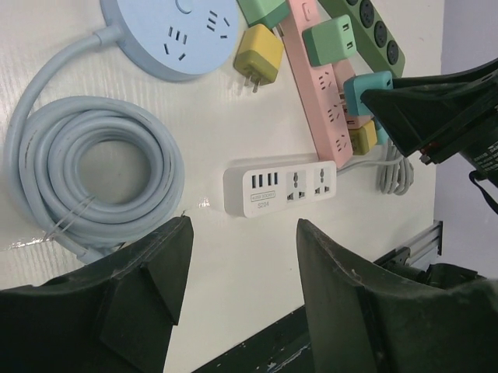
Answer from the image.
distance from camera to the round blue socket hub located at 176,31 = 9.2 in
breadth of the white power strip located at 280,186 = 1.8 in
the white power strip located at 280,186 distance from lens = 12.9 in
